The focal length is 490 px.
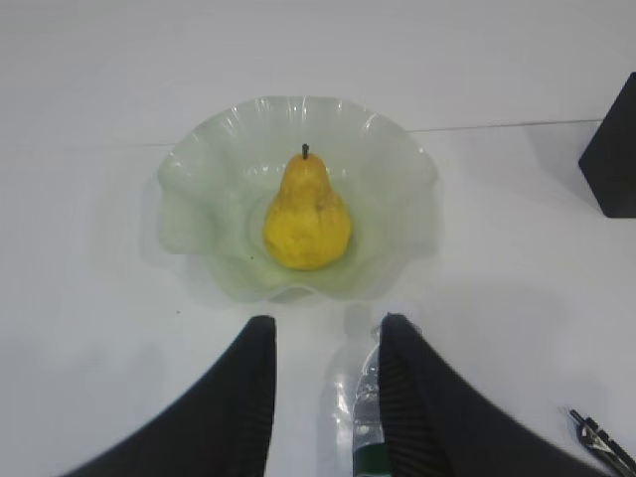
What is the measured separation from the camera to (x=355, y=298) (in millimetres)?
377

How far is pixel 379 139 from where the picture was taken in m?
0.43

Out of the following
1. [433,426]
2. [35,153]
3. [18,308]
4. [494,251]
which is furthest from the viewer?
[35,153]

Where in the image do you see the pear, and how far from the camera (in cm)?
(305, 214), 34.5 cm

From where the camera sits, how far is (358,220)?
1.386ft

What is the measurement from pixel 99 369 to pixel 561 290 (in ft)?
1.14

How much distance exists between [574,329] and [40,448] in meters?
0.37

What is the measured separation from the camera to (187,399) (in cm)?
8.1

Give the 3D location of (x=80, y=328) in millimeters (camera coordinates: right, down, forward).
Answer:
(-172, 77, 357)

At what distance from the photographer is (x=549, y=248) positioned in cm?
41.1

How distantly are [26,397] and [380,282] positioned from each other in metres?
0.26

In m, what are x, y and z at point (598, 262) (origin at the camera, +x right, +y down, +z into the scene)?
(0.229, 0.033, 0.403)

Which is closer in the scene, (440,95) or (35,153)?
(35,153)

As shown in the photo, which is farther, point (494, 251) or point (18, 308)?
point (494, 251)

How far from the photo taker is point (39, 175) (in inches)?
17.91

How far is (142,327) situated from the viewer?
359mm

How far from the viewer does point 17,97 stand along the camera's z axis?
52.8 centimetres

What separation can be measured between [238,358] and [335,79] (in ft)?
1.66
